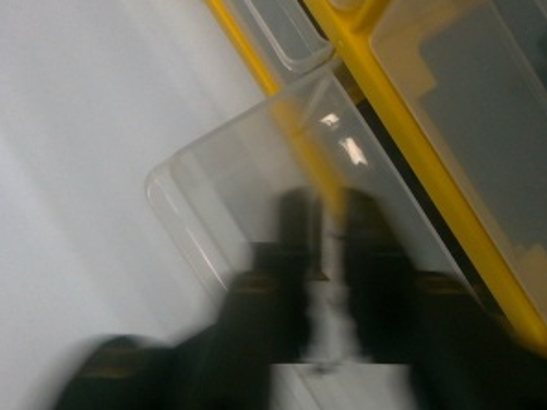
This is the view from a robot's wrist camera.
The spot at pixel <287, 58> is at a depth of 15.0cm.
Checking the spot at pixel <350, 72> against the spot at pixel <324, 405>, the one with less depth is the spot at pixel <350, 72>.
In camera coordinates, the spot at pixel <189, 228> has a depth of 23.7cm.
When the spot at pixel <74, 250> and the spot at pixel <383, 69> are compared by camera distance, the farther is the spot at pixel <74, 250>.
From the viewpoint of this photo, the spot at pixel <235, 148> is 24.2cm away.
